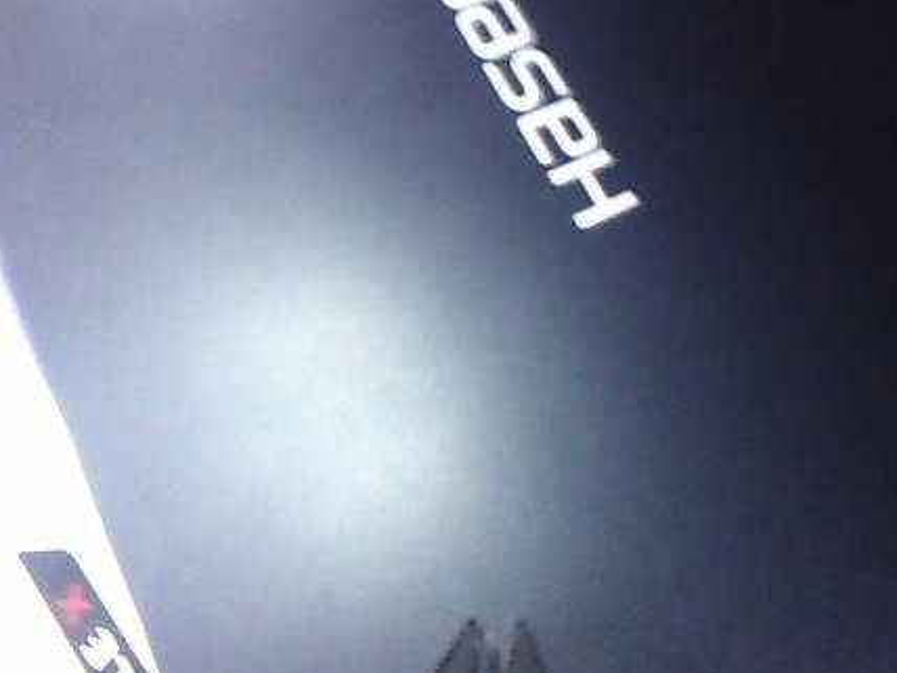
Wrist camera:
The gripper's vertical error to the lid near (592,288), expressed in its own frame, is 3.4 centimeters down.
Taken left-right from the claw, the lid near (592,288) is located 0.9 centimeters to the right.
